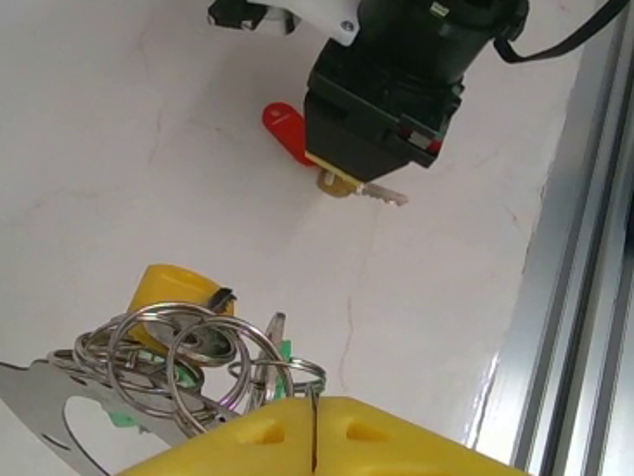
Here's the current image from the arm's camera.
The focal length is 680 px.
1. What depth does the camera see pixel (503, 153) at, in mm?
around 427 millimetres
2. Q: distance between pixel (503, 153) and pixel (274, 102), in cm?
around 14.8 centimetres
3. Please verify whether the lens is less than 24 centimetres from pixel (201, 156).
no
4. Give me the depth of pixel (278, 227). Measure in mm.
around 373 millimetres
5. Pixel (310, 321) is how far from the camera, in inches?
around 14.0 inches
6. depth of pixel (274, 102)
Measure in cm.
around 39.4 centimetres
